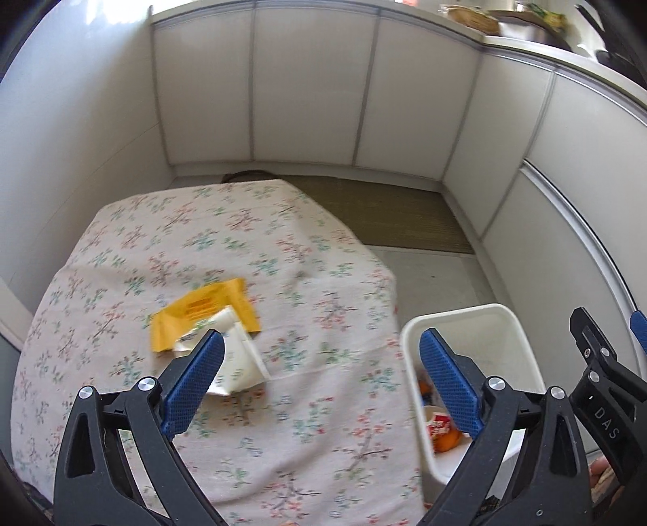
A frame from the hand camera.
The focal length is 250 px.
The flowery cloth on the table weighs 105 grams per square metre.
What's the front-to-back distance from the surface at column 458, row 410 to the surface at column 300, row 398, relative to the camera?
15.5 centimeters.

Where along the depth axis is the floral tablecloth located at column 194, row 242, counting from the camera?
33.9 centimeters.

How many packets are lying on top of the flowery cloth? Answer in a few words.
Two packets

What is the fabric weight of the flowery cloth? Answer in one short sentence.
The cloth's fabric weight is 105 grams per square metre.

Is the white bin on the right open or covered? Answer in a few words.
Open at the top

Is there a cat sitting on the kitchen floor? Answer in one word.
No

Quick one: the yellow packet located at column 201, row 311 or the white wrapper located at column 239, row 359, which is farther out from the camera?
The yellow packet.

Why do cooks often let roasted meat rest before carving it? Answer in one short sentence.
Resting helps the meat hold on to its juices when it is cut.

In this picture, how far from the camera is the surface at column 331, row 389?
23.0 centimeters.

